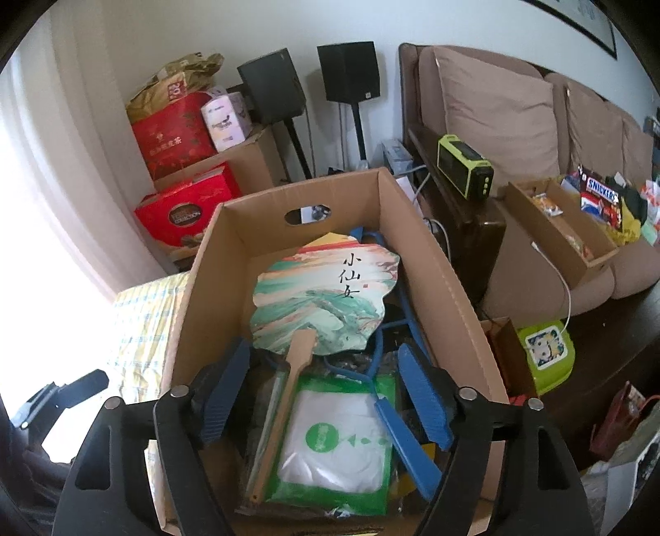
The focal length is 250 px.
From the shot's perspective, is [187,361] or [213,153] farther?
[213,153]

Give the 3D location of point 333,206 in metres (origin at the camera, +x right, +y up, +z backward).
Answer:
(0.015, 0.097, -0.355)

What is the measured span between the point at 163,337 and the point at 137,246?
0.374 metres

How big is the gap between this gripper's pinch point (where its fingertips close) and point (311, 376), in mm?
127

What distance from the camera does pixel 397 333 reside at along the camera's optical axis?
268mm

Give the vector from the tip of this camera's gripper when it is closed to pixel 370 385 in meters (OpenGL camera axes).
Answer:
(0.042, -0.066, -0.087)

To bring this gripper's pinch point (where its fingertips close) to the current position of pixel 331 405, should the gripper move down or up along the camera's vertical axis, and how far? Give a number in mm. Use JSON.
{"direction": "down", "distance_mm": 83}

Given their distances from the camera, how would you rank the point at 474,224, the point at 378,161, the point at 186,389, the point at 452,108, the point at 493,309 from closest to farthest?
the point at 186,389 < the point at 474,224 < the point at 493,309 < the point at 452,108 < the point at 378,161

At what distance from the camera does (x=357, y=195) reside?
344 millimetres

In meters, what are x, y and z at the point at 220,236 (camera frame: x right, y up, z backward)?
(-0.134, 0.048, -0.308)

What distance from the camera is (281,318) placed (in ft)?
0.972

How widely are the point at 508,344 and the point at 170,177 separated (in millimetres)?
1014

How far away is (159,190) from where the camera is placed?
64.9 cm

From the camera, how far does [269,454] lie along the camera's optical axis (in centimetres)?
17.7

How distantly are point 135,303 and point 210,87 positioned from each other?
2.222ft

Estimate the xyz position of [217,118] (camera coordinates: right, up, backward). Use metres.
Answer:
(-0.300, 0.441, -0.577)

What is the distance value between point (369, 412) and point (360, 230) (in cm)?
25.8

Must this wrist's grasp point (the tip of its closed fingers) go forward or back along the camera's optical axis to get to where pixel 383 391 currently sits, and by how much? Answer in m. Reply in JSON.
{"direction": "forward", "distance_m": 0.081}

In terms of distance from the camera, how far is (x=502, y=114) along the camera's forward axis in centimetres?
54.4

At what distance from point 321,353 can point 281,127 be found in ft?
2.903

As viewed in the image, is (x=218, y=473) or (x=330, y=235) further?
(x=330, y=235)

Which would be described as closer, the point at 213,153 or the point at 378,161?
the point at 213,153

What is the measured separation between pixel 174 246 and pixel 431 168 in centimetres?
78.7

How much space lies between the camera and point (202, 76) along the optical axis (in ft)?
1.760

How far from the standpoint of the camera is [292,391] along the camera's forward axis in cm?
22.3

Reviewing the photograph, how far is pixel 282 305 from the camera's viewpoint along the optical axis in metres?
0.311

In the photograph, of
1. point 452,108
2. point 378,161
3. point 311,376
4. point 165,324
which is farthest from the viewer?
point 378,161
